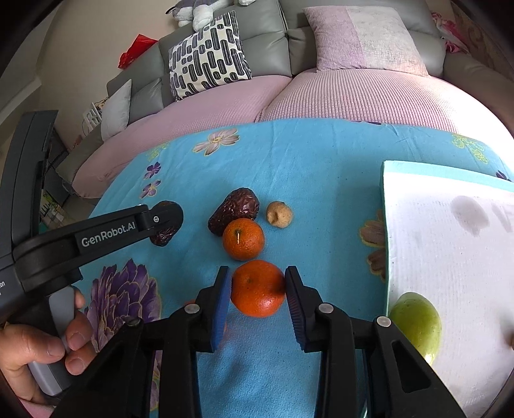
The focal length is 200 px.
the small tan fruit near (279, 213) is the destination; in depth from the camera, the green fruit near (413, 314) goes farther
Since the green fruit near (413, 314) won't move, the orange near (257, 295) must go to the right in the image to meet it.
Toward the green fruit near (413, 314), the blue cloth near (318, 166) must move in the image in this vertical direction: down.
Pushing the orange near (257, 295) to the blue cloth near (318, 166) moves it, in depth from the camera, farther
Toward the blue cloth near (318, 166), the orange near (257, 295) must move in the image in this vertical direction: up.
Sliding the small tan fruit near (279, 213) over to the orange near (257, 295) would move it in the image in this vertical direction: down.
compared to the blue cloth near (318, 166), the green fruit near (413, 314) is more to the right in this shot.
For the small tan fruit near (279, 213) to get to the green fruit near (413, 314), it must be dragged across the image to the right.
